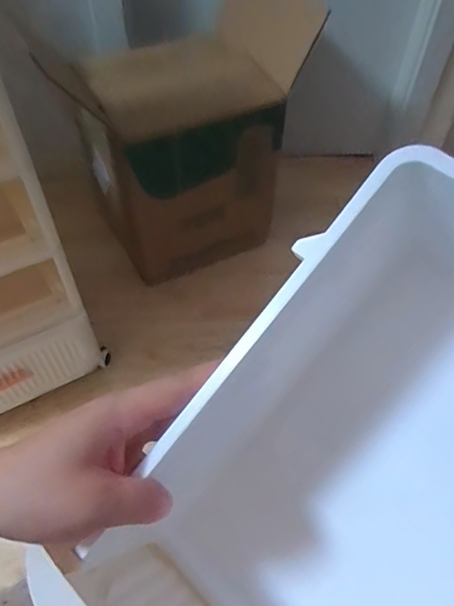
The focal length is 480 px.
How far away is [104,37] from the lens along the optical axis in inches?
52.79

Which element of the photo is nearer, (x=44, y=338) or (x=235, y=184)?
(x=44, y=338)

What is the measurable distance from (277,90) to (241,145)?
150 mm

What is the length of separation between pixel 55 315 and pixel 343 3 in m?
1.191

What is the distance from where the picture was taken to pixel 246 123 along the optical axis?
0.998 m

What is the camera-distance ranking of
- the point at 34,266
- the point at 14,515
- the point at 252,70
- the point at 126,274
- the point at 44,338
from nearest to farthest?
the point at 14,515
the point at 34,266
the point at 44,338
the point at 252,70
the point at 126,274

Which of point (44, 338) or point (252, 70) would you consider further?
point (252, 70)

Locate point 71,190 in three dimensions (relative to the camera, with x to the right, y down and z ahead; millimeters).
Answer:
(-443, -317, 1374)

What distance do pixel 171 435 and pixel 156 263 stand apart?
965 mm

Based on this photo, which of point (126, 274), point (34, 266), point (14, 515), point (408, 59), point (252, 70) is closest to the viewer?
point (14, 515)

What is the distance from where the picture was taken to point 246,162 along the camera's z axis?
3.537 feet

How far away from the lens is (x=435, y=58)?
1.259m

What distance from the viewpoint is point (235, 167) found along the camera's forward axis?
1.079 m

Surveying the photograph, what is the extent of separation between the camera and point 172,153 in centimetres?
97.4

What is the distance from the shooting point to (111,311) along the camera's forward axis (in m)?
1.149

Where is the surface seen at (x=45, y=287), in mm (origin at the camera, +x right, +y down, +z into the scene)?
(-308, -26, 817)

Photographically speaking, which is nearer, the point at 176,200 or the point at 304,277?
the point at 304,277

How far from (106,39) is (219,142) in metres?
0.600

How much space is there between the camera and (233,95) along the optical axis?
1.032 m

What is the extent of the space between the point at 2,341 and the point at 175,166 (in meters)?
0.484

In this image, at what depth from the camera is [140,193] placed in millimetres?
1017

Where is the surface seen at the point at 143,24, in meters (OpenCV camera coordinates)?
(-0.233, -0.781, 1.378)

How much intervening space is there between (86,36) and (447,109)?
1010 mm
